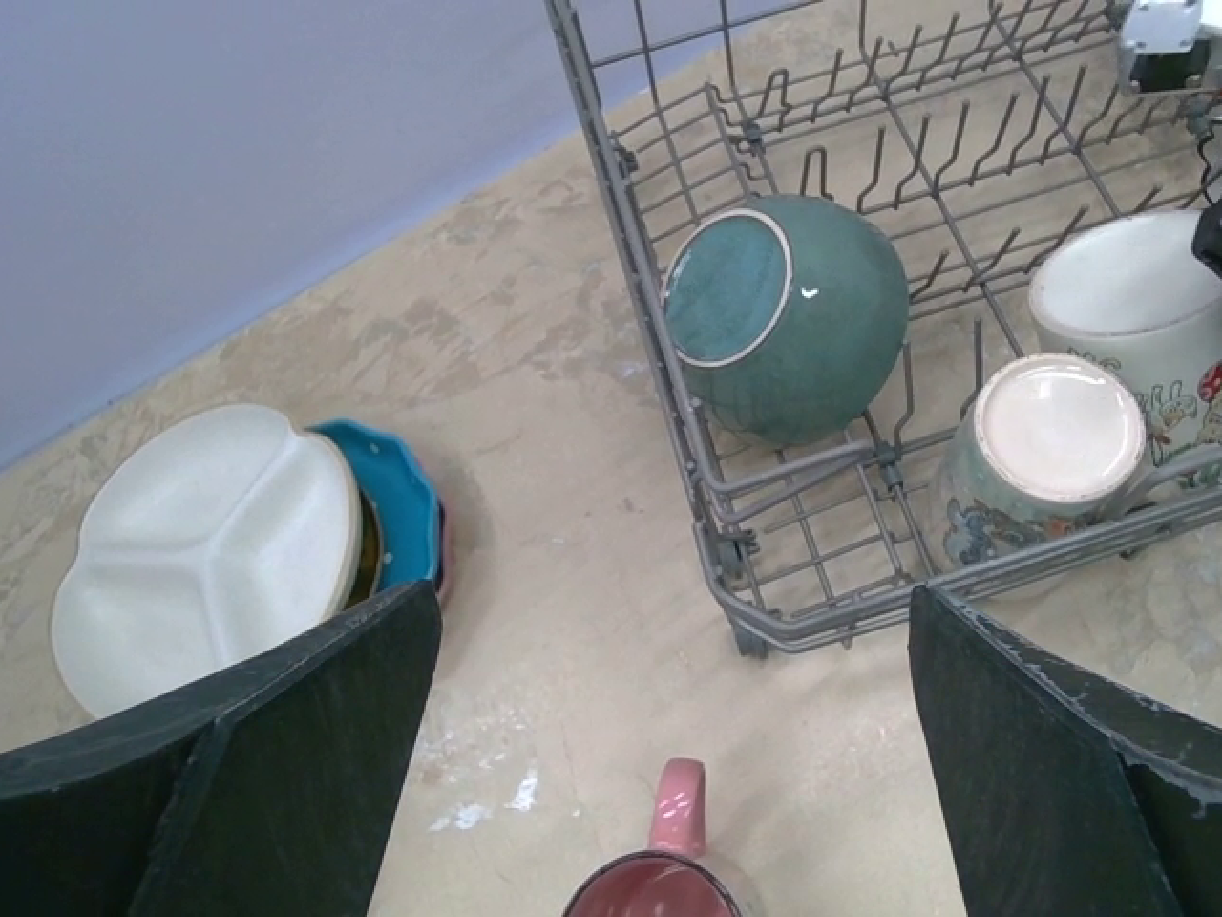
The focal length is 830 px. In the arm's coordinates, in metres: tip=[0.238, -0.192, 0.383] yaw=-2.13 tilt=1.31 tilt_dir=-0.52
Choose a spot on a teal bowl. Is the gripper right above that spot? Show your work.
Teal bowl: at (789, 316)
Where the gripper would land: (781, 791)
Offset right in the image: about 0.020 m
Offset up in the image: about 0.220 m
Image right, in the arm's axes = (cos(yaw), sin(yaw)) = (cos(-2.13), sin(-2.13)) = (-0.531, -0.848)
Image up, in the arm's axes = (-sin(yaw), cos(yaw)) = (0.848, -0.531)
Move = offset right * image right + offset up * image up = 0.020 * (-0.531, -0.848) + 0.220 * (0.848, -0.531) = (0.176, -0.134) m
Target = tip + move = (0.238, -0.192) + (0.176, -0.134) = (0.414, -0.326) m
Length of the move = sqrt(0.176^2 + (-0.134)^2) = 0.221 m
Lined up (within 0.02 m)? 0.221 >= 0.02, so no
